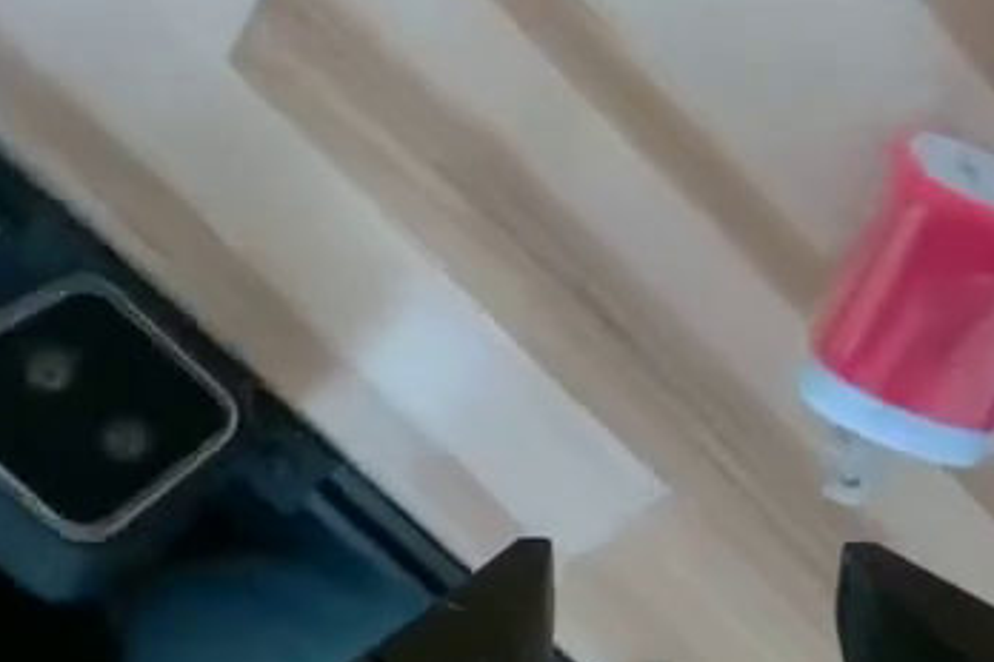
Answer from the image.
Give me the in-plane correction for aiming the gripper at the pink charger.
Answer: 3.3 centimetres right, 3.5 centimetres up.
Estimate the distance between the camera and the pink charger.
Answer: 11.0 centimetres.
